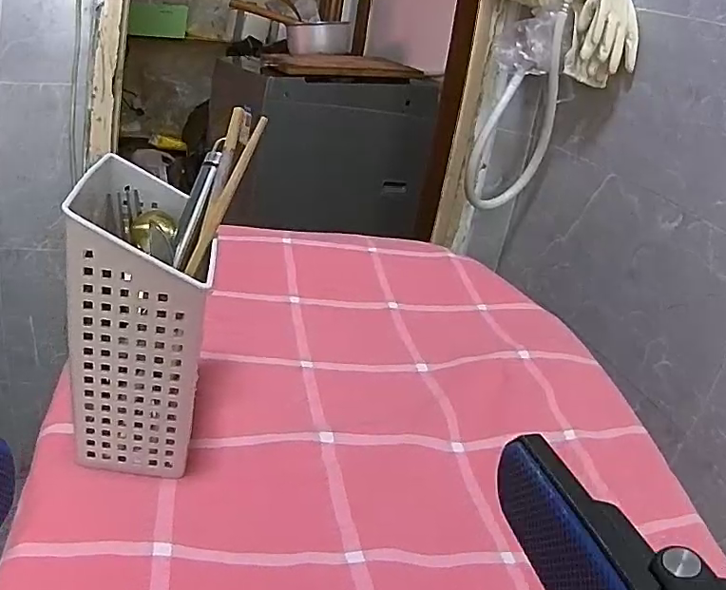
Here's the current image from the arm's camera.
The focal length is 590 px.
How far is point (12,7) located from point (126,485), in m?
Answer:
0.80 meters
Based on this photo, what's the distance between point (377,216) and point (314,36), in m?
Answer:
0.57 meters
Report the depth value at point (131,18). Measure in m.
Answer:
1.75 meters
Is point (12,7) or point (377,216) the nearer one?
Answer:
Point (12,7)
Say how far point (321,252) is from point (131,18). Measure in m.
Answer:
1.59 meters
